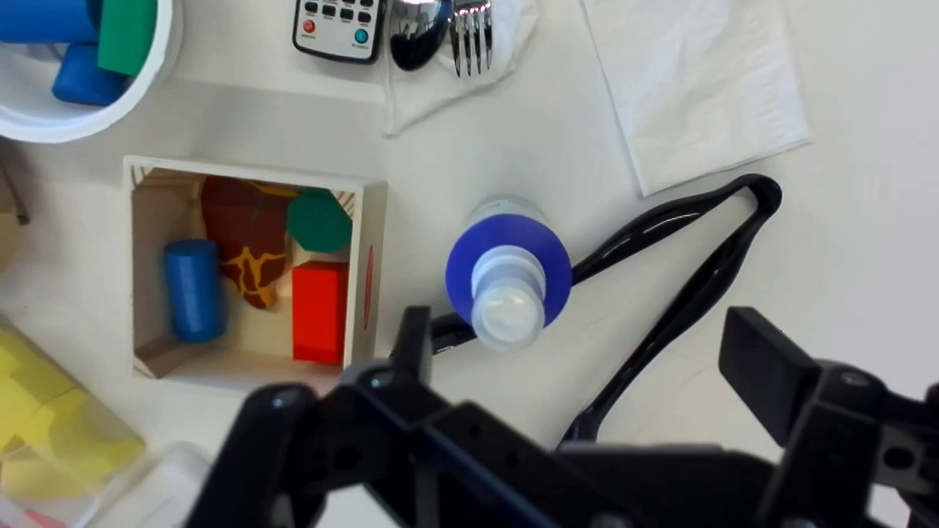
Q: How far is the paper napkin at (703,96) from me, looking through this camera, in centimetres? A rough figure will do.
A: 33 centimetres
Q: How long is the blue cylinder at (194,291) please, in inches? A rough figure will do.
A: 3 inches
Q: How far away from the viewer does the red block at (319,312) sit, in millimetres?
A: 334 millimetres
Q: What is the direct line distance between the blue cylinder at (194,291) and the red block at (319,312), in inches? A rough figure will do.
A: 3 inches
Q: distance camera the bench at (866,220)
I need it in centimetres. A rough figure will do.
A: 34 centimetres
